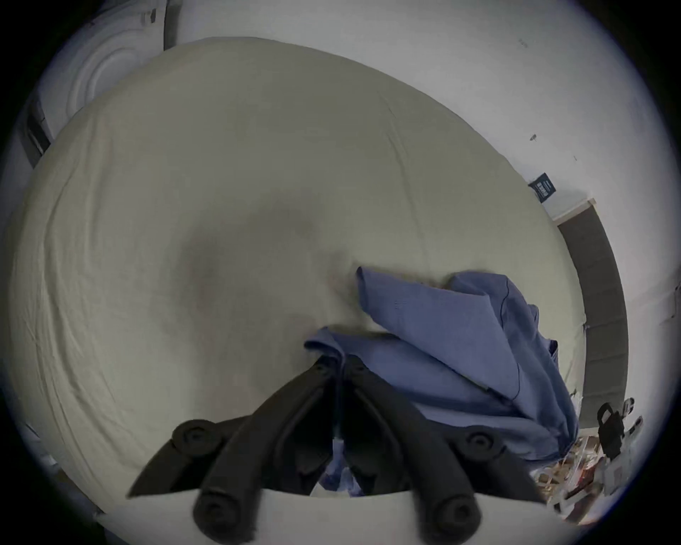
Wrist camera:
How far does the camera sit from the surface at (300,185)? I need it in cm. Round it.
~16 centimetres.
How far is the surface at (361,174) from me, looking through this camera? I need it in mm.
~191 millimetres.
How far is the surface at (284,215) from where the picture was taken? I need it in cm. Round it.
~15 centimetres.
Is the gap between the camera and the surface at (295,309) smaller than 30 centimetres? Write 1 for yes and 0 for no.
1
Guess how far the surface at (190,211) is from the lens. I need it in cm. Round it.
~12 centimetres.
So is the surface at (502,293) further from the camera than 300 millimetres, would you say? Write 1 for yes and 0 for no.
0
